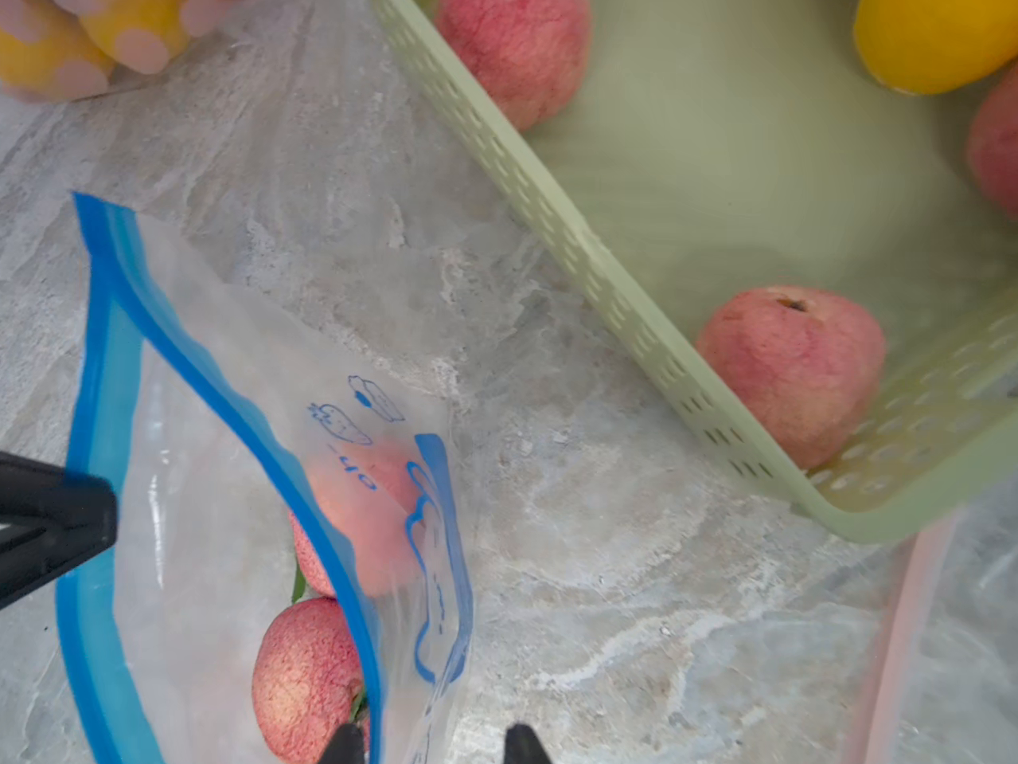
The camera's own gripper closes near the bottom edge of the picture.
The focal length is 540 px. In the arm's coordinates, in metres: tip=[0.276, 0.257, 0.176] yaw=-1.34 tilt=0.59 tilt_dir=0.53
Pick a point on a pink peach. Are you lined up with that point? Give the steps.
Pink peach: pixel (511, 19)
Where the gripper would land: (507, 599)
Offset right in the picture ~ 0.007 m
Offset up in the picture ~ 0.220 m
Picture right, in the arm's axes = (cos(yaw), sin(yaw)) = (cos(-1.34), sin(-1.34)) = (0.229, -0.973)
Picture up, in the arm's axes = (-sin(yaw), cos(yaw)) = (0.973, 0.229)
Move = offset right * picture right + offset up * picture up = 0.007 * (0.229, -0.973) + 0.220 * (0.973, 0.229) = (0.216, 0.044) m
Target = tip + move = (0.276, 0.257) + (0.216, 0.044) = (0.492, 0.301) m
Length of the move = sqrt(0.216**2 + 0.044**2) = 0.220 m
Lined up (within 0.02 m)? 0.220 >= 0.02, so no
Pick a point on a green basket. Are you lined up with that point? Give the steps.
Green basket: pixel (729, 168)
Where the gripper would land: (507, 599)
Offset right in the picture ~ 0.104 m
Offset up in the picture ~ 0.189 m
Picture right, in the arm's axes = (cos(yaw), sin(yaw)) = (cos(-1.34), sin(-1.34)) = (0.229, -0.973)
Picture up, in the arm's axes = (-sin(yaw), cos(yaw)) = (0.973, 0.229)
Move = offset right * picture right + offset up * picture up = 0.104 * (0.229, -0.973) + 0.189 * (0.973, 0.229) = (0.208, -0.058) m
Target = tip + move = (0.276, 0.257) + (0.208, -0.058) = (0.484, 0.199) m
Length of the move = sqrt(0.208**2 + (-0.058)**2) = 0.216 m
Lined up (within 0.02 m)? 0.216 >= 0.02, so no
